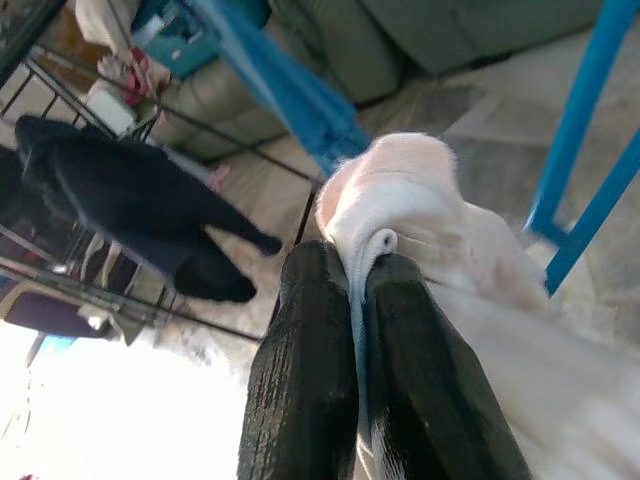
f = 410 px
camera to the point at [87, 220] distance pls roughly 46.7 cm
In this picture, how far from the camera is the point at [170, 311]? roughly 102.4 cm
What's the length of the vector from the point at [424, 151] to the point at [525, 138]? roughly 95.1 cm
I want to know how far the point at [525, 138] is from the camera. roughly 91.7 cm
How much is the distance from the point at [261, 241] to the point at [87, 220]? roughly 30.8 cm
